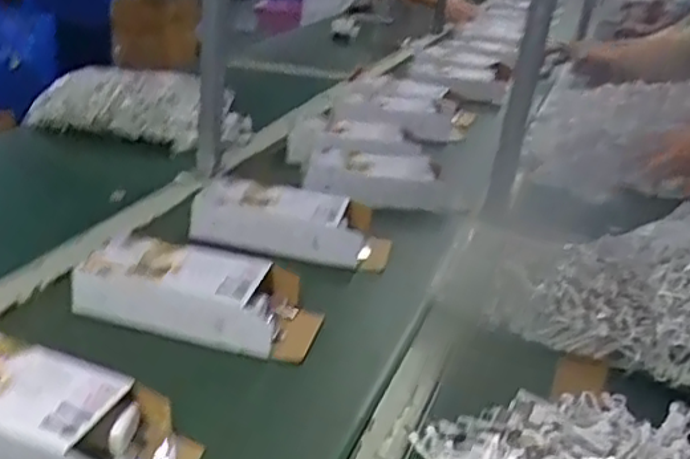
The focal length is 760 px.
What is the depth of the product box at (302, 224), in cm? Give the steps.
Edge pixels: (191, 205), (390, 241)
Physical size ≈ 26.7 cm
Size in the image = √((390 − 191)² + (241 − 205)²) = 202 px
Depth = focal length × physical size / size in the image = 760 × 26.7 / 202 = 100.5 cm
